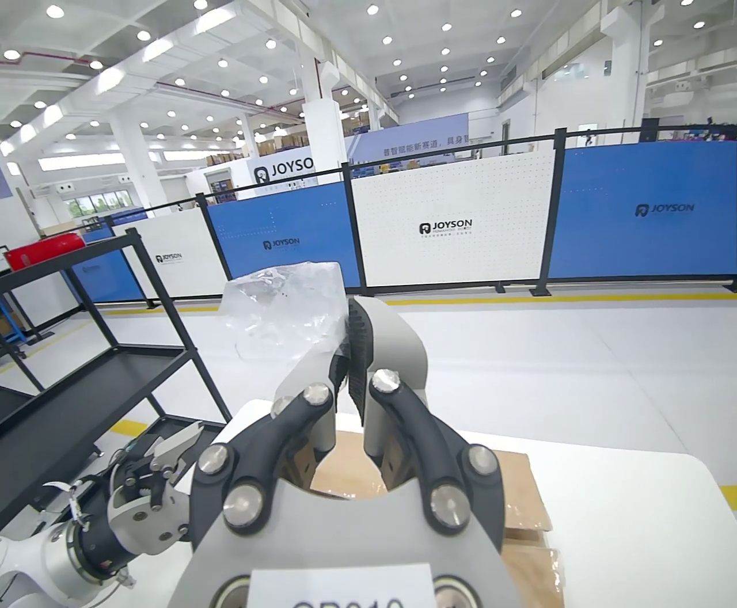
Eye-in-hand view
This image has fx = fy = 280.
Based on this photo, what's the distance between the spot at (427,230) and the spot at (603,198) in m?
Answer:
about 1.25 m
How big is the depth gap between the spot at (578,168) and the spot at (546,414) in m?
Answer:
about 0.57 m
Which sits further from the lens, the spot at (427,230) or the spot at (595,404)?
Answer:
the spot at (427,230)
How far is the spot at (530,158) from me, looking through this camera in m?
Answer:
about 1.87 m
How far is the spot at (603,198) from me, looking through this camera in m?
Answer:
about 1.86 m
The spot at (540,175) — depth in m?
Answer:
about 1.90 m
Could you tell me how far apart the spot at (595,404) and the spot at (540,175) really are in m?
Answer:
about 1.53 m
